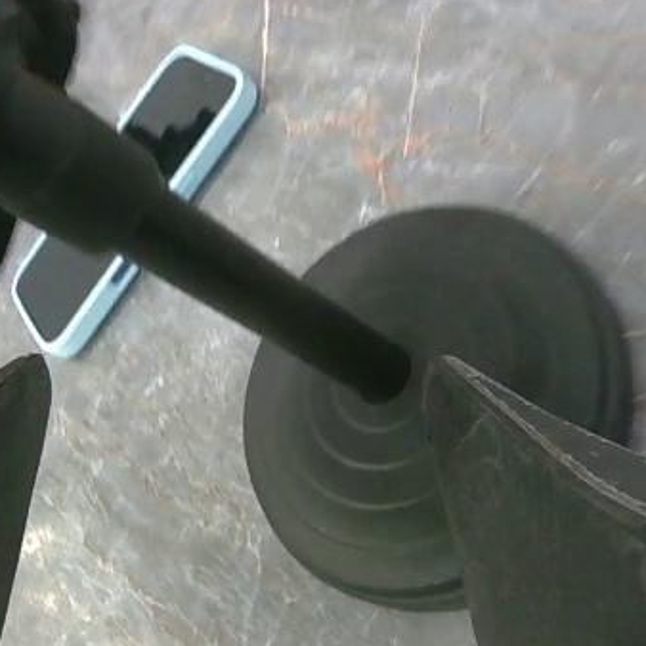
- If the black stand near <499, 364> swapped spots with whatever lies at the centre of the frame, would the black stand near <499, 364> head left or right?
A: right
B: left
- B
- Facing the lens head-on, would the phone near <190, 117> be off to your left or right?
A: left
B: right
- B
